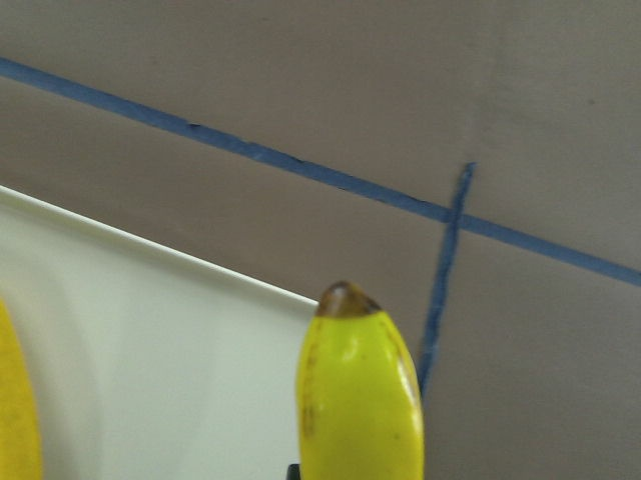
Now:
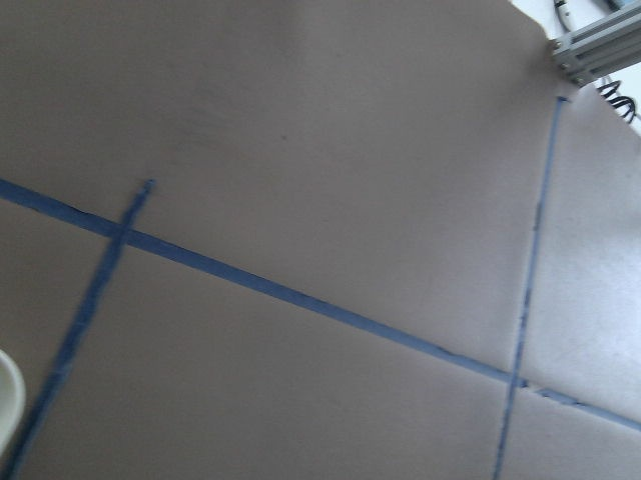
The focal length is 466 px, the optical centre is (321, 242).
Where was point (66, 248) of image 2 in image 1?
[414, 238]
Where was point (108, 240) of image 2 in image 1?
[445, 226]
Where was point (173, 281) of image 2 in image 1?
[508, 260]
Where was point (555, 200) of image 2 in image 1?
out of view
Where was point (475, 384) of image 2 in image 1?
out of view
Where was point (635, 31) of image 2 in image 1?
out of view
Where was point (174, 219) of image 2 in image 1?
[499, 199]
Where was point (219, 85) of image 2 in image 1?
[518, 56]
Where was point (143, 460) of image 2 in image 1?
[509, 438]
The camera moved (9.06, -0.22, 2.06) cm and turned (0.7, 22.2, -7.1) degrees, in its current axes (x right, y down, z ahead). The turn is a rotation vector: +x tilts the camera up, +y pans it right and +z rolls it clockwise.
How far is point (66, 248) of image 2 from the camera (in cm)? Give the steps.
Same point in image 1: (414, 238)
Lens distortion: small
Without the rotation = (414, 238) rotated by (-0.7, -22.2, 7.1) degrees = (231, 244)
Disparity in x = 231 - 66 = 165 px
Pixels from centre = 231 - 321 = -90 px
Depth = (focal length · move right - pixels from centre · move ahead) / disparity = (466 · 9.06 - (-90) · 2.06) / 165 = (4221.96 - (-185.4)) / 165 = 4407.36 / 165 = 26.7 cm
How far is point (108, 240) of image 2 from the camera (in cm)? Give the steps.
Same point in image 1: (445, 226)
Lens distortion: small
Without the rotation = (445, 226) rotated by (-0.7, -22.2, 7.1) degrees = (262, 236)
Disparity in x = 262 - 108 = 154 px
Pixels from centre = 262 - 321 = -59 px
Depth = (focal length · move right - pixels from centre · move ahead) / disparity = (466 · 9.06 - (-59) · 2.06) / 154 = (4221.96 - (-121.54)) / 154 = 4343.5 / 154 = 28.2 cm
